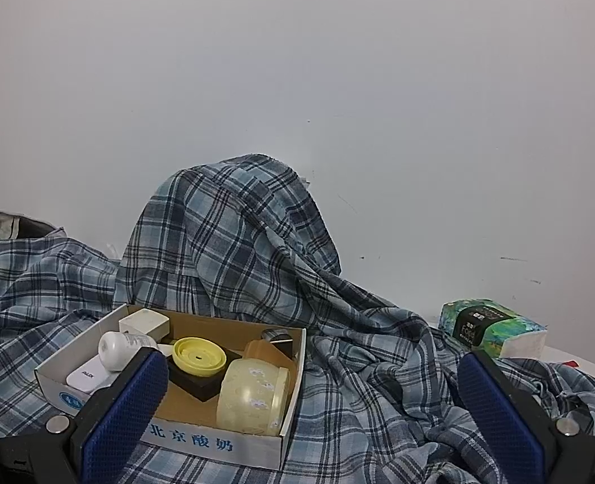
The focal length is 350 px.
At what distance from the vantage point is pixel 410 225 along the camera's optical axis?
512mm

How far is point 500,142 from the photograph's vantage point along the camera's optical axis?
0.467 metres

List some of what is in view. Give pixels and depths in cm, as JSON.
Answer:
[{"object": "yellow lid", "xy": [199, 355], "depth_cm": 34.5}, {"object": "white bottle", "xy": [120, 348], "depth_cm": 28.1}, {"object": "blue plaid cloth", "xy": [368, 438], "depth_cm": 25.2}, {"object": "shallow cardboard box", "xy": [222, 444], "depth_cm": 21.9}, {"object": "pale yellow jar", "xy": [255, 396], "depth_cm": 23.1}, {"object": "green tissue pack", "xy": [492, 325], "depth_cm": 37.8}]

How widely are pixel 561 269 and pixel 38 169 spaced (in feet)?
3.373

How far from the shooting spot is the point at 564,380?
270 mm

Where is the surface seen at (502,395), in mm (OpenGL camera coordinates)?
(57, -42, -77)

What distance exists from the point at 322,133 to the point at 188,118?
0.711 ft

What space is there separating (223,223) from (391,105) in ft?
0.994

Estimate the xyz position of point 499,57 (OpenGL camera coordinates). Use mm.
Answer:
(324, 303, -436)

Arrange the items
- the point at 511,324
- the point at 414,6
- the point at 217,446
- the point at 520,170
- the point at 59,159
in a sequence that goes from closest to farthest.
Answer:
the point at 217,446
the point at 511,324
the point at 414,6
the point at 520,170
the point at 59,159

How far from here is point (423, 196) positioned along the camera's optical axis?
501 mm

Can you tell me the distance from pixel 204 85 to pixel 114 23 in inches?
9.97

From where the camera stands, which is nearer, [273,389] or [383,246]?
[273,389]

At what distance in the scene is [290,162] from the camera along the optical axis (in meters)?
0.515

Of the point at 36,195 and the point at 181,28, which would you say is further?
the point at 36,195

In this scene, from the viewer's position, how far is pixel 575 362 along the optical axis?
362 mm

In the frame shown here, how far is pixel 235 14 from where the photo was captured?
473mm

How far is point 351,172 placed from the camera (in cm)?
50.8
